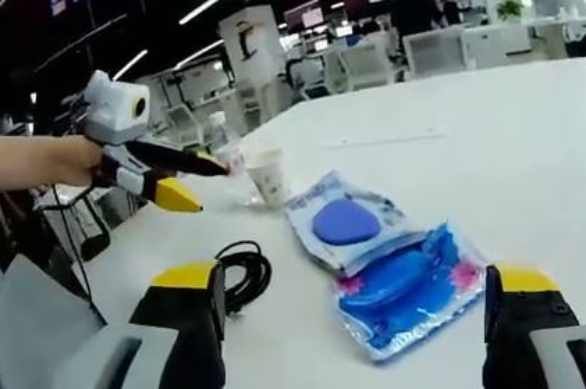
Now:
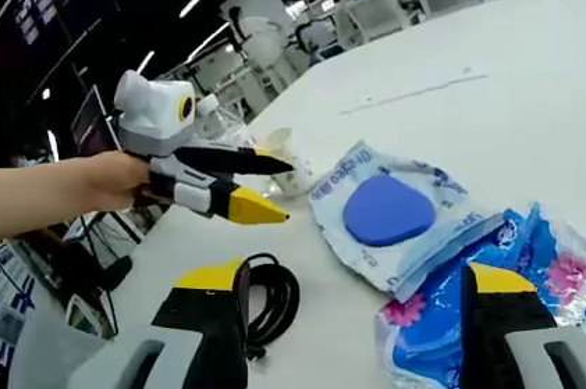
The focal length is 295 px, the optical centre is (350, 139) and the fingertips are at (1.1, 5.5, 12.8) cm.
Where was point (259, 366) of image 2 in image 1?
[235, 320]
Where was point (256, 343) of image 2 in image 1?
[235, 303]
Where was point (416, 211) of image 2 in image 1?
[367, 225]
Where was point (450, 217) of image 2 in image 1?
[390, 231]
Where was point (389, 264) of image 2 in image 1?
[342, 256]
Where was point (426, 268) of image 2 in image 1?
[366, 260]
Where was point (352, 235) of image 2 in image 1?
[317, 236]
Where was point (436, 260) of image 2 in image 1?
[374, 255]
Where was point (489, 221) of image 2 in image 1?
[415, 235]
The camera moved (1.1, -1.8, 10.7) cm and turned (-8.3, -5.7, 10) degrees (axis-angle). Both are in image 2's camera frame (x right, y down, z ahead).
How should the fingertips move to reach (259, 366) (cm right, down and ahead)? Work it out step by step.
Match in image 1: (235, 320)
Lens distortion: too large to triangulate
Estimated depth ≈ 18.5 cm
Right of the camera ≈ -7.7 cm
Down from the camera ≈ 19.2 cm
From the fingertips = (right, down, depth) − fingertips = (-7.7, 19.2, 18.5) − (1.1, 5.5, 12.8) = (-8.8, 13.7, 5.7) cm
If I closed now, would that point be between the fingertips? no
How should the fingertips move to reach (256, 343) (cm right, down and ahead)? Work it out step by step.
Match in image 1: (235, 303)
Lens distortion: too large to triangulate
Estimated depth ≈ 19.9 cm
Right of the camera ≈ -8.1 cm
Down from the camera ≈ 17.7 cm
From the fingertips = (right, down, depth) − fingertips = (-8.1, 17.7, 19.9) − (1.1, 5.5, 12.8) = (-9.2, 12.2, 7.1) cm
If I closed now, would that point be between the fingertips? no
